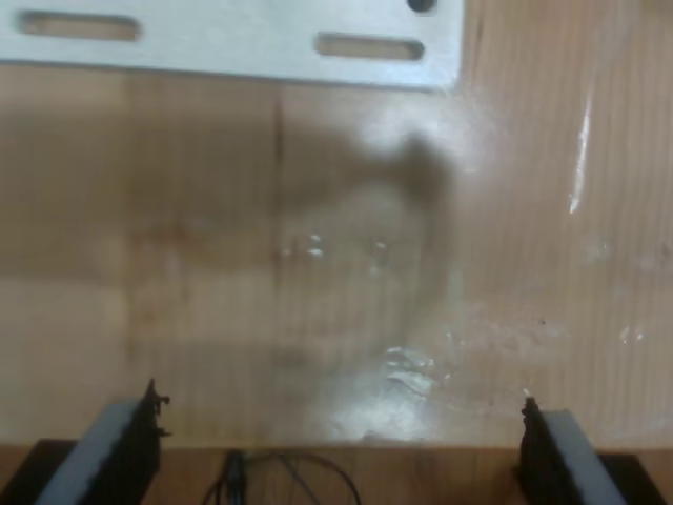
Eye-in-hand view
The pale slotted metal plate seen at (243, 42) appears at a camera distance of 17.5 centimetres.
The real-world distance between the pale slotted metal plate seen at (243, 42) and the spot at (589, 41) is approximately 10.3 centimetres.
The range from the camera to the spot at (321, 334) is 20.0 centimetres.
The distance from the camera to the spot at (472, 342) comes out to 20.8 centimetres.
